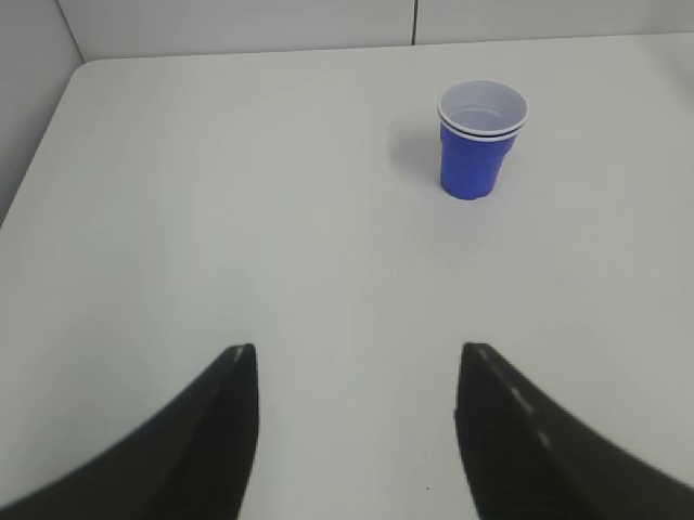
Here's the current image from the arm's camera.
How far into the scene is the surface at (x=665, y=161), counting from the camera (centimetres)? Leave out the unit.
52.0
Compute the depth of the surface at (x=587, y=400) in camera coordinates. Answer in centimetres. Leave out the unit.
36.9
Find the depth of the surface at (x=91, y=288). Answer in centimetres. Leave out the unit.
43.8
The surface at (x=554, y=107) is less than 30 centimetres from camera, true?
No.
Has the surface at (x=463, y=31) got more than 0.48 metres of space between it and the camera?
Yes.
